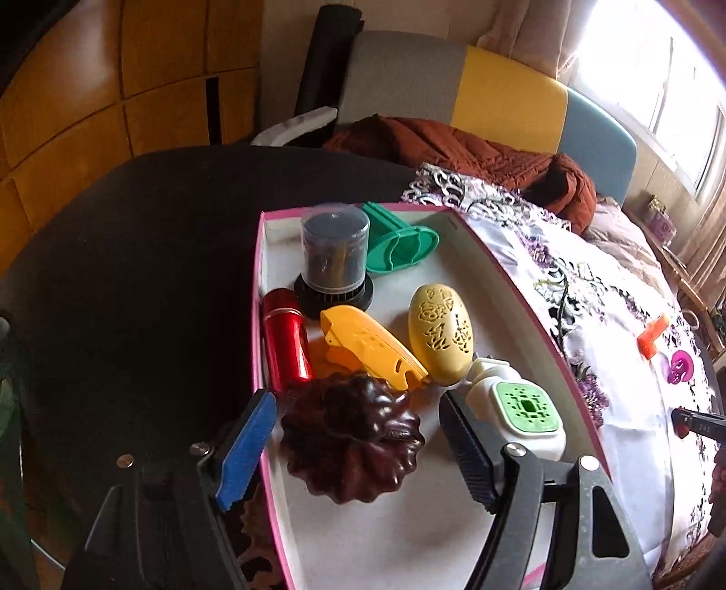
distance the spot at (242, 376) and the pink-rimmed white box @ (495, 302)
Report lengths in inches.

Roughly 8 in

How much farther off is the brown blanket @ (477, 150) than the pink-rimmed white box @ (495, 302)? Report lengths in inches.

Roughly 15 in

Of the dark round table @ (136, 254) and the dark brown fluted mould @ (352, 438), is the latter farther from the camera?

No

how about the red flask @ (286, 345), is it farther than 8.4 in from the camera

No

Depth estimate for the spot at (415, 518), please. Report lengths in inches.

Roughly 5 in

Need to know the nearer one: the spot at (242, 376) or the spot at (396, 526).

The spot at (396, 526)

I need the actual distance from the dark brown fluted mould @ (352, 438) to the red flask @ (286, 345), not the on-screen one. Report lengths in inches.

Roughly 3 in

